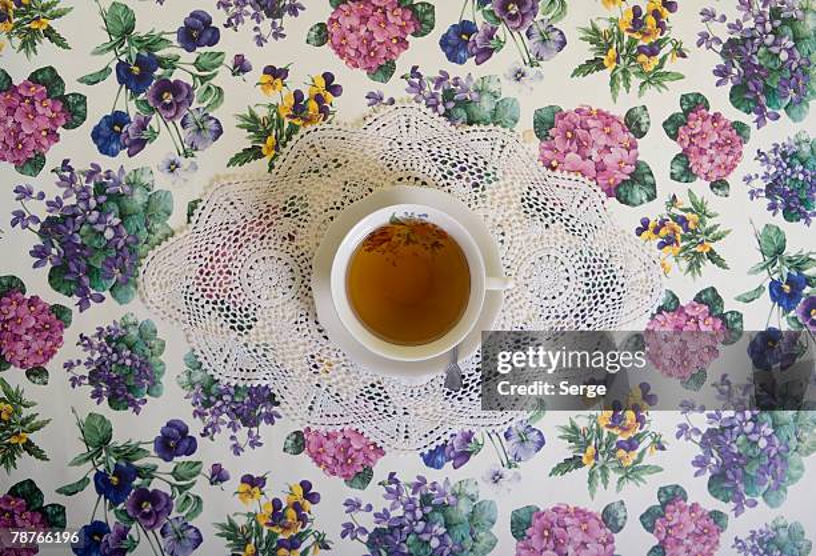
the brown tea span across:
10 cm.
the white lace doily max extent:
39 cm.
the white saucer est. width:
15 cm.
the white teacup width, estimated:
12 cm.
